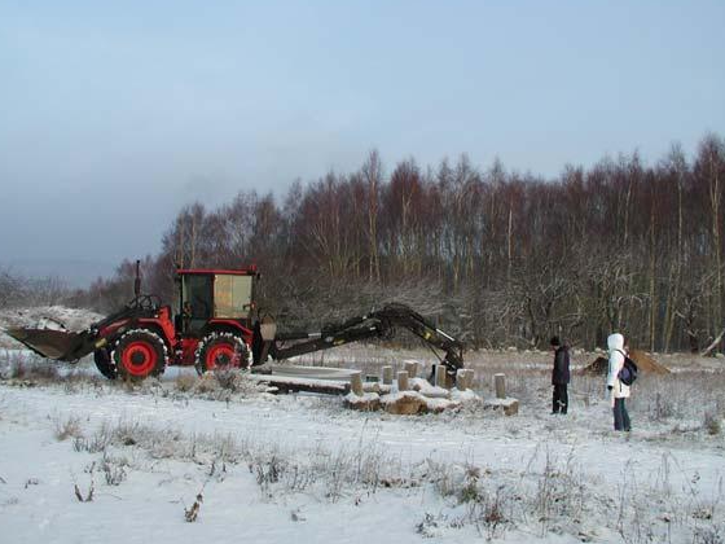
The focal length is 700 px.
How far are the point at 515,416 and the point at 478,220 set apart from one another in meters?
32.4

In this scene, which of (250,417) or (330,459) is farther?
(250,417)

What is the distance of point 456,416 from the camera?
43.2ft

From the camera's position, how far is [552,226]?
144 feet

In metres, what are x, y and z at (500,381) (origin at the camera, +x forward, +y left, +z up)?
(14.19, -2.76, -2.20)

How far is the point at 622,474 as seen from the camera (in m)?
8.51

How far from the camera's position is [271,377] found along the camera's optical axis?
51.6 feet

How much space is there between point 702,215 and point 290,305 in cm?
2353

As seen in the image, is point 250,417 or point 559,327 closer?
point 250,417

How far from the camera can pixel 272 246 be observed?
151ft

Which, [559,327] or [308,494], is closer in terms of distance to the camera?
[308,494]

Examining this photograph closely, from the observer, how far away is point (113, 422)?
10.7 m

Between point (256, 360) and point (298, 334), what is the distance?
3.88 feet

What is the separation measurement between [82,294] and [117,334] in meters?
59.1

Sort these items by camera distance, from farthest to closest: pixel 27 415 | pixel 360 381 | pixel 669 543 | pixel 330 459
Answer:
pixel 360 381
pixel 27 415
pixel 330 459
pixel 669 543

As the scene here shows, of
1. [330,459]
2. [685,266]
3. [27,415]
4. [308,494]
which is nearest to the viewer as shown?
[308,494]

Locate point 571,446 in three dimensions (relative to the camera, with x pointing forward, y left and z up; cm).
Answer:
(1059, -312, -260)

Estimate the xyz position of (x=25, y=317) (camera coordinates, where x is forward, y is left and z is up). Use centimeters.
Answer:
(3783, 1843, -251)

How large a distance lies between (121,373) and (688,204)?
114 feet

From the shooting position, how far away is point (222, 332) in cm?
1665

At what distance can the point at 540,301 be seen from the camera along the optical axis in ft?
126

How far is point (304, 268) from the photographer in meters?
39.8

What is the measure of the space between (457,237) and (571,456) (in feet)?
119
